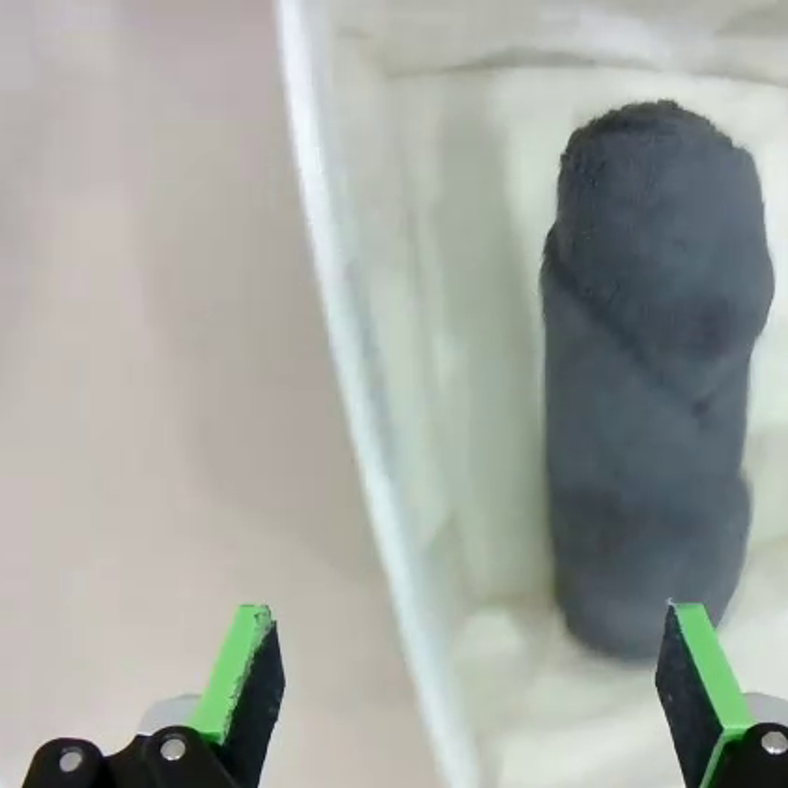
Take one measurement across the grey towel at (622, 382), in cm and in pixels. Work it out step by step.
Actual span ≈ 7.0 cm
Endpoints: (546, 382), (747, 382)
Apparent span = 747 - 546 = 201 px
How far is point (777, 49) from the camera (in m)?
0.223
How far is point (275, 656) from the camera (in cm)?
12.8
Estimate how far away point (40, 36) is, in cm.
20.8
